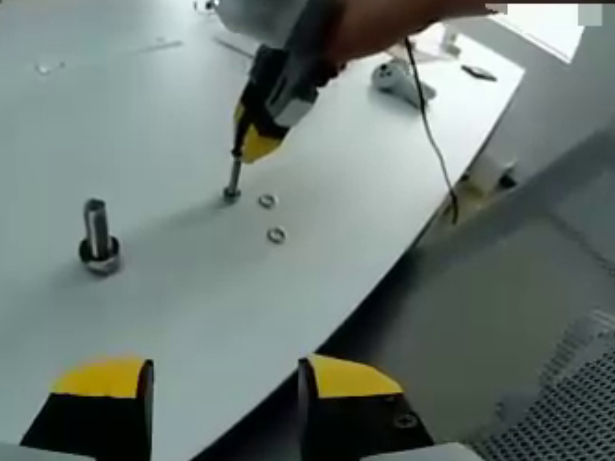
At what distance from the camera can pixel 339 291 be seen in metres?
0.371

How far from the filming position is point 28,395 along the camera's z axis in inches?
8.18

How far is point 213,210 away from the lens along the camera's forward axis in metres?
0.396

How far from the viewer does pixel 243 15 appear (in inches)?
9.41

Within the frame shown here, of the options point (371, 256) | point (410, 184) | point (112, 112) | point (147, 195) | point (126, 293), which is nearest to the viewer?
point (126, 293)

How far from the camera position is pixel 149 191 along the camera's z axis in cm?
38.6

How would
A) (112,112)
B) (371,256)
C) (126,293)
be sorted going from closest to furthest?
(126,293), (371,256), (112,112)

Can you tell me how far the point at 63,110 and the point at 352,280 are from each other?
1.423 ft

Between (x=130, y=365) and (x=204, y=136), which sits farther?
(x=204, y=136)

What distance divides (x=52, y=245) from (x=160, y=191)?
0.427 ft

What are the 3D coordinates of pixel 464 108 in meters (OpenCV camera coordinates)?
(0.394, -0.279, 0.871)

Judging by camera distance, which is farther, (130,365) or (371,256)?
(371,256)

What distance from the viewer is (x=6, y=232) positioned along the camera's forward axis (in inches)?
11.34

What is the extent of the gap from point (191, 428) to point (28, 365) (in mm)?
129

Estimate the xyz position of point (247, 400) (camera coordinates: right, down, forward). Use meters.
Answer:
(-0.039, 0.127, 0.270)

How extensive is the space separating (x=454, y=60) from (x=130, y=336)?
1360 mm

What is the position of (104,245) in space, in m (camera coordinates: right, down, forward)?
(-0.162, 0.015, 0.286)

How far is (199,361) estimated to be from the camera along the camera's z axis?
0.915 feet

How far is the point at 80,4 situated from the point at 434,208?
98.5 centimetres

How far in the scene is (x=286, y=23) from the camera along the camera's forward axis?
0.249 m

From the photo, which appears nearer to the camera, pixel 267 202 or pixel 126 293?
pixel 126 293

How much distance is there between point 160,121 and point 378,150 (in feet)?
1.064

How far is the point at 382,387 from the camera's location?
0.095 meters
